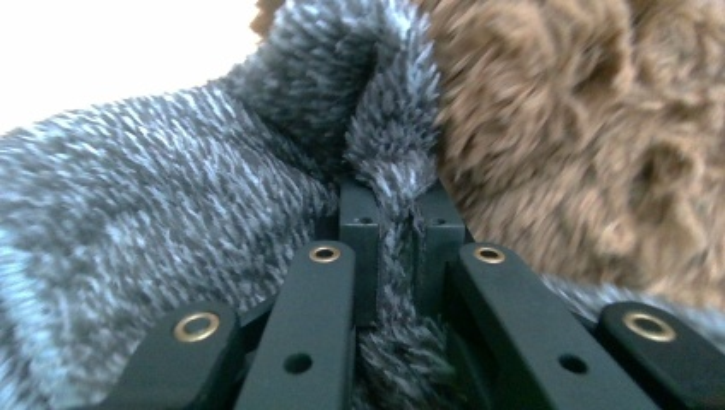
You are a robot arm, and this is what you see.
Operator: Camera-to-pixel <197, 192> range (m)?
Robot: 0.118 meters.
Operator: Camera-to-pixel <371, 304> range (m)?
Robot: 0.087 meters.
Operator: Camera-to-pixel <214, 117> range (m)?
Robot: 0.127 meters.
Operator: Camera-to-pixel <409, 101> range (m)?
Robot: 0.102 meters.
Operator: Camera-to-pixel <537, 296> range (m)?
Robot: 0.064 meters.
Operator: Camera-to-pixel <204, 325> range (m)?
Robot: 0.062 meters.
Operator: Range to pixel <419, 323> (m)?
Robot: 0.087 meters.
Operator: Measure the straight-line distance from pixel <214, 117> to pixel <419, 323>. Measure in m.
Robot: 0.096 meters.
